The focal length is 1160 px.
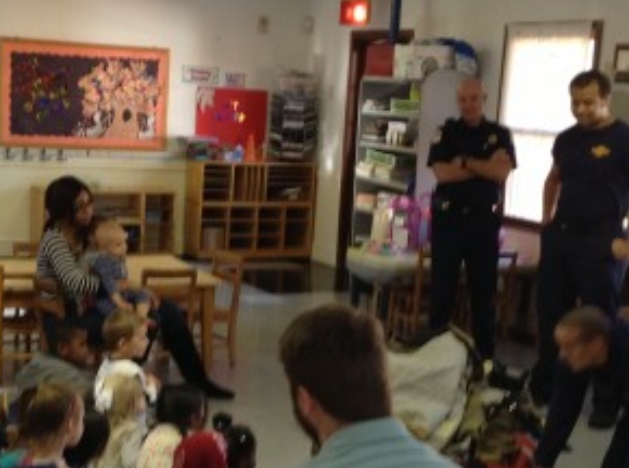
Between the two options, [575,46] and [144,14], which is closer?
[575,46]

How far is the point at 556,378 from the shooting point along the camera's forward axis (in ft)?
15.5

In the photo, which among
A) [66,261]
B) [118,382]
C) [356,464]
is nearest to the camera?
[356,464]

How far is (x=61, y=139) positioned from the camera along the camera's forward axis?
1046 centimetres

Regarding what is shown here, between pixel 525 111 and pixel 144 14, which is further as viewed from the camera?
pixel 144 14

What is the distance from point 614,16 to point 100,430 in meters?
4.58

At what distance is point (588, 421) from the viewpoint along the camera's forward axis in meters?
6.12

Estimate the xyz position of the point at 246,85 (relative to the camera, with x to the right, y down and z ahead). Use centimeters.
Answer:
(-66, -143, 1133)

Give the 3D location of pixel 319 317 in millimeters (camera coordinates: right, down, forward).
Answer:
(9, 139, 1929)

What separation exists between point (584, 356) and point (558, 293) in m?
1.84

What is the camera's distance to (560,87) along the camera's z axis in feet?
26.5

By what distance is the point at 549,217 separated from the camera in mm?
6430

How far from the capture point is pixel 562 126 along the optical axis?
8.05m

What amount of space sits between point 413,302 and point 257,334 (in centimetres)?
106

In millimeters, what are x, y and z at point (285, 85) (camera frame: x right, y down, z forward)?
(-283, -1414, 11206)

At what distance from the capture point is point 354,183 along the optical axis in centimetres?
1060

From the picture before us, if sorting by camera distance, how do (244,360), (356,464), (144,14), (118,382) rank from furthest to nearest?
(144,14), (244,360), (118,382), (356,464)

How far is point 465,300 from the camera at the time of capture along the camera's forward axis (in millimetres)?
8227

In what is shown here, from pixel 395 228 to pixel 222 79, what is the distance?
3.54 metres

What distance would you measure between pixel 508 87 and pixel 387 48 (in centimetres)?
194

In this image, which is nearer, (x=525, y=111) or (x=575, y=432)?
(x=575, y=432)

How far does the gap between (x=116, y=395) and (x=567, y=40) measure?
15.1 ft

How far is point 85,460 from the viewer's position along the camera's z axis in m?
4.48
